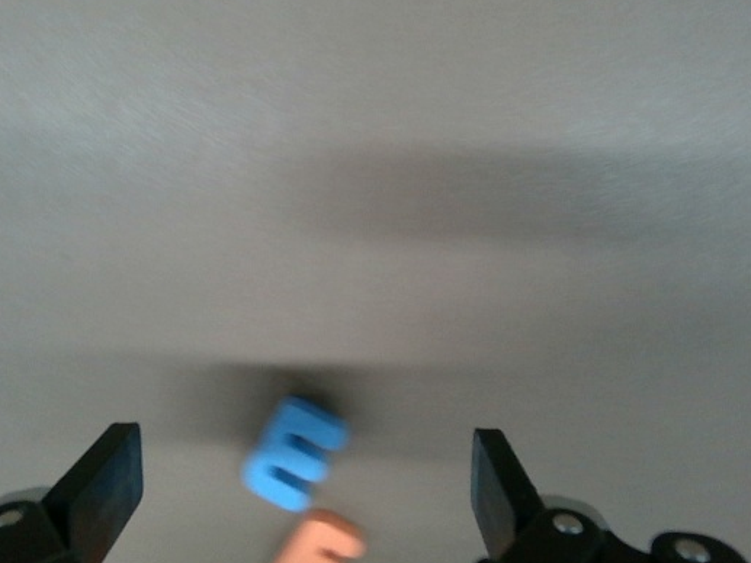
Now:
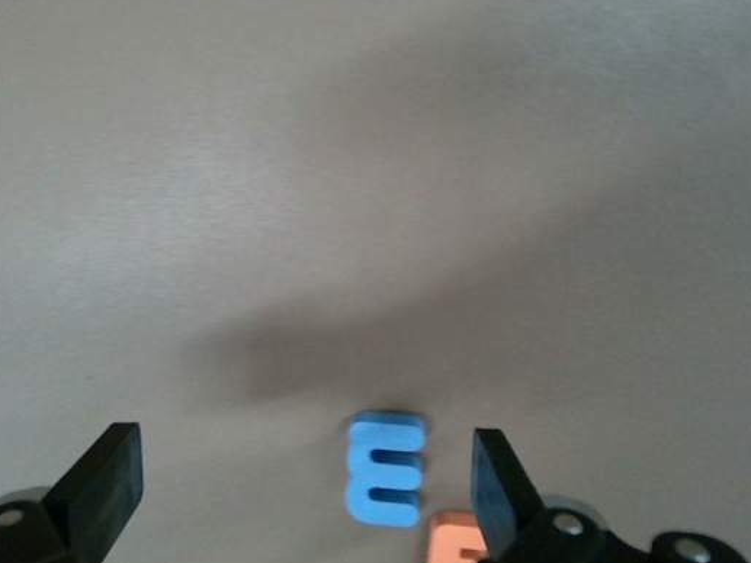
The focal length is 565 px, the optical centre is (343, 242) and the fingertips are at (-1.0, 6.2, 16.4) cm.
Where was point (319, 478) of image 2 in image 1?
[230, 436]
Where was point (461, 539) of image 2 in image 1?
[327, 538]
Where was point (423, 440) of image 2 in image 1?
[339, 443]
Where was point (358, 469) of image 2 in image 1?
[270, 444]
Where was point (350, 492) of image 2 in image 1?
[254, 462]
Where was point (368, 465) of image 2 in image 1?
[280, 444]
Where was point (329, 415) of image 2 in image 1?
[265, 389]
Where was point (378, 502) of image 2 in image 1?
[273, 480]
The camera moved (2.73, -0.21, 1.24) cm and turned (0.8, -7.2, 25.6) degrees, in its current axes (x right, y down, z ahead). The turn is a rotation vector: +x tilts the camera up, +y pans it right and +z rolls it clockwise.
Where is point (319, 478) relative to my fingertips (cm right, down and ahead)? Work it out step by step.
In image 1: (230, 436)
Lens distortion: small
With the camera's turn undone = (230, 436) rotated by (-0.8, 7.2, -25.6) degrees = (396, 457)
Disparity in x = 396 - 319 = 77 px
Pixels from centre = 396 - 343 = 53 px
Depth = (focal length * move right - pixels from centre * move ahead) / disparity = (565 * 2.73 - 53 * 1.24) / 77 = (1542.45 - 65.72) / 77 = 1476.73 / 77 = 19.2 cm
Right of the camera = (x - centre x) * depth / focal length = (319 - 343) * 19.2 / 565 = -0.8 cm
Down from the camera = (y - centre y) * depth / focal length = (478 - 242) * 19.2 / 565 = 8.0 cm
Offset = (right, down, depth) - fingertips = (-0.8, 8.0, 19.2) - (-1.0, 6.2, 16.4) = (0.2, 1.8, 2.8) cm
Would closing now pinch that exact spot? no
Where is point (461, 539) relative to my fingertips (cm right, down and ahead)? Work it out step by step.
In image 1: (327, 538)
Lens distortion: small
With the camera's turn undone = (327, 538) rotated by (-0.8, 7.2, -25.6) degrees = (531, 515)
Disparity in x = 531 - 461 = 70 px
Pixels from centre = 531 - 343 = 188 px
Depth = (focal length * move right - pixels from centre * move ahead) / disparity = (565 * 2.73 - 188 * 1.24) / 70 = (1542.45 - 233.12) / 70 = 1309.33 / 70 = 18.7 cm
Right of the camera = (x - centre x) * depth / focal length = (461 - 343) * 18.7 / 565 = 3.9 cm
Down from the camera = (y - centre y) * depth / focal length = (539 - 242) * 18.7 / 565 = 9.8 cm
Offset = (right, down, depth) - fingertips = (3.9, 9.8, 18.7) - (-1.0, 6.2, 16.4) = (4.9, 3.6, 2.3) cm
Would closing now pinch that exact spot? no
